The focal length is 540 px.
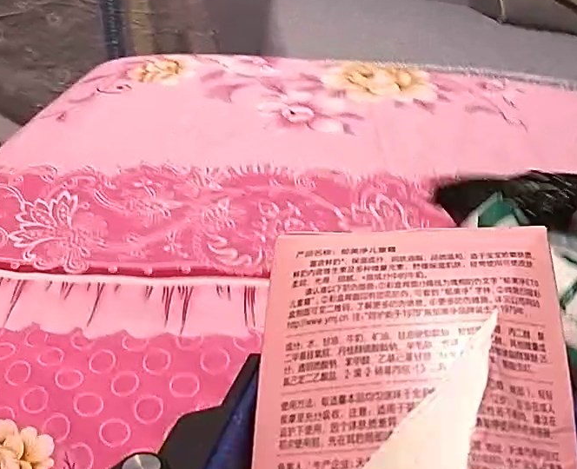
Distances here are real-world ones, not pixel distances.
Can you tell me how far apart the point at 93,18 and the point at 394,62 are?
33.24 inches

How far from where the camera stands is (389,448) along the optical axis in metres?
0.085

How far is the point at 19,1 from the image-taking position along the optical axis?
126.0 centimetres

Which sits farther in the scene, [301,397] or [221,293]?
[221,293]

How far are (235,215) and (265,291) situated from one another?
0.081 m

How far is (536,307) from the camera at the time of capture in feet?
0.333

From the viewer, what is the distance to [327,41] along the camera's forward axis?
1205mm

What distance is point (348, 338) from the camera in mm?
105

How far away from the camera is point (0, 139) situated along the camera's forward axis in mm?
1409

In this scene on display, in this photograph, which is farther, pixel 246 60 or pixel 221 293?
pixel 246 60

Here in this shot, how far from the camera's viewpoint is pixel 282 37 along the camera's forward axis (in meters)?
1.230

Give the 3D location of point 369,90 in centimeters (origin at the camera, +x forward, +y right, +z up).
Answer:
(57.1, 8.6, 15.9)

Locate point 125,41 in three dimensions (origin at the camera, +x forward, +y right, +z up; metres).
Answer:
(1.376, -0.474, 0.521)

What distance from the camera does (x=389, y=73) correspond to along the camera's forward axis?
2.038ft

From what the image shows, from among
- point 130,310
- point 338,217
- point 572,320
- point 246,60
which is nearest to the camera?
point 572,320

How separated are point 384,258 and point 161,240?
251 mm

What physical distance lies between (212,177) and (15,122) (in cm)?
131.2

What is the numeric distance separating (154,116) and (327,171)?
19.4cm

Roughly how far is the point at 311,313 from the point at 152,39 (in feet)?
4.750

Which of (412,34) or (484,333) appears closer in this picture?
(484,333)

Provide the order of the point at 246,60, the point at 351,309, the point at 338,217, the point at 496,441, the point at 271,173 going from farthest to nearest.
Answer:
1. the point at 246,60
2. the point at 271,173
3. the point at 338,217
4. the point at 351,309
5. the point at 496,441

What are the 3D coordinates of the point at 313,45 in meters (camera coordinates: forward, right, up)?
(1.167, 0.044, 0.428)

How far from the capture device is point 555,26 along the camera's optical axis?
5.470ft
